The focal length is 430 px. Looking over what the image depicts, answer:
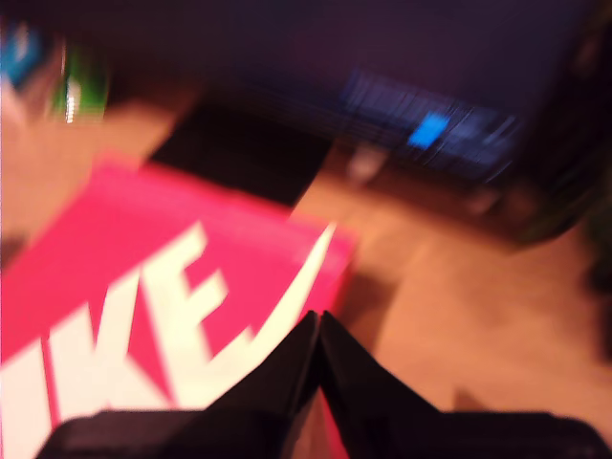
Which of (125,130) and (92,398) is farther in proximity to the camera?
(125,130)

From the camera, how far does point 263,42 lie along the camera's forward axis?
0.323 meters

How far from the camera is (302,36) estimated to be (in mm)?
305

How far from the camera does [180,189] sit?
32.9 cm

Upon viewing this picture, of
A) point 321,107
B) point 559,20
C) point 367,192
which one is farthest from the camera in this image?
point 367,192

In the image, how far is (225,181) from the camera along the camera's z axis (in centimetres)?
48.0

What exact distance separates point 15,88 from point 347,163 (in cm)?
41.6

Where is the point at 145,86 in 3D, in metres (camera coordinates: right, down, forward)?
(-0.222, -0.192, 0.586)

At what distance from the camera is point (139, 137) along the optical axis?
0.530m

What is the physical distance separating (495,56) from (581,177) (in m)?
0.151

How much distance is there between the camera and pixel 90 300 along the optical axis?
11.05 inches

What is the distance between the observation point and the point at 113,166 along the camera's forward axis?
1.121ft

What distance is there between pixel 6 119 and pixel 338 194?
435 millimetres

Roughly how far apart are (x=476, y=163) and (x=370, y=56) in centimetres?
10.6

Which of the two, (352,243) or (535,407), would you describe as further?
(535,407)

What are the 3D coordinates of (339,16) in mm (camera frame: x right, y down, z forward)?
(18, -138, 283)

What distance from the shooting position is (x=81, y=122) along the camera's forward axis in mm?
545

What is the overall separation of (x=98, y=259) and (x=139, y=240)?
0.095 ft

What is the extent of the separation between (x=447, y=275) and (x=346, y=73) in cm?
21.4

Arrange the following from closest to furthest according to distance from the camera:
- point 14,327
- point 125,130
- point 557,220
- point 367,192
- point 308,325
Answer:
1. point 308,325
2. point 14,327
3. point 557,220
4. point 367,192
5. point 125,130

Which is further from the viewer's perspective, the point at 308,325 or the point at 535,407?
the point at 535,407

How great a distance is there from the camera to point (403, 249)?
0.432 m

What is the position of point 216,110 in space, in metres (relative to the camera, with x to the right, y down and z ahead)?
(-0.119, -0.150, 0.547)
